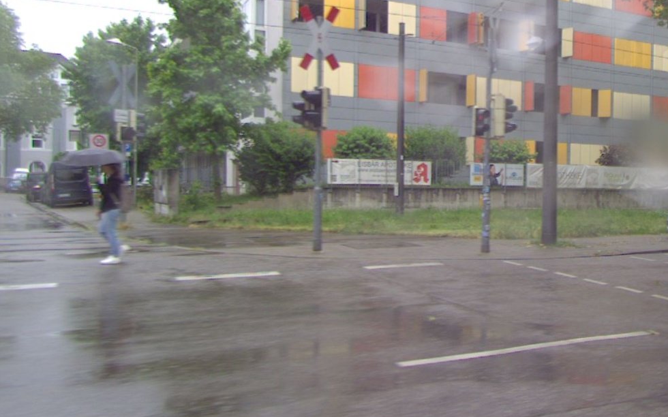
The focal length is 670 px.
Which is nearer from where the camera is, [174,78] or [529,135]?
[174,78]

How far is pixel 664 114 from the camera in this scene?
34.9 metres

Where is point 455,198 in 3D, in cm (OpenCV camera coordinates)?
(464, -36, 2528)

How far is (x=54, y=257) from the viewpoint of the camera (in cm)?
1183

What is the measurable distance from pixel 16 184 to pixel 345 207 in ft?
202

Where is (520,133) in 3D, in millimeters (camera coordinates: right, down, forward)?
(9047, -3509, 31618)

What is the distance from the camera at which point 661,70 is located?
1365 inches

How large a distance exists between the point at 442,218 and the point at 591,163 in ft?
32.1

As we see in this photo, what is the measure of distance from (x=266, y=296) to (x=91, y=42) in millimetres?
24067

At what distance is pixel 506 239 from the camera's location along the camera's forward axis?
14.9 meters

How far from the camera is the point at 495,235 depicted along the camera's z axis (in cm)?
1585

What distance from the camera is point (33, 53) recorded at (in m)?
85.3

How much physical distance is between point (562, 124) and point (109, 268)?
2607 cm

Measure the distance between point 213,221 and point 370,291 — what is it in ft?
39.8

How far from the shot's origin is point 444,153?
87.3ft

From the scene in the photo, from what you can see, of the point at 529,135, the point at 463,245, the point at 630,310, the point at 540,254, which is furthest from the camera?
the point at 529,135

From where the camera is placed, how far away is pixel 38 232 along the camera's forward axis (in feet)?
56.7

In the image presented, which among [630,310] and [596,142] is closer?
[630,310]

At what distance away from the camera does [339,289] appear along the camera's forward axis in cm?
928

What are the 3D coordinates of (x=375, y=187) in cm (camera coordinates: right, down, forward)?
(153, -75, 2419)

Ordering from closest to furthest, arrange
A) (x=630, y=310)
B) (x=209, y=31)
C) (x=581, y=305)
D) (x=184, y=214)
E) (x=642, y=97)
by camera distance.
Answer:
(x=630, y=310), (x=581, y=305), (x=184, y=214), (x=209, y=31), (x=642, y=97)

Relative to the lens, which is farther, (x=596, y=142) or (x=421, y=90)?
(x=596, y=142)

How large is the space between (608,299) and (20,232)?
45.0ft
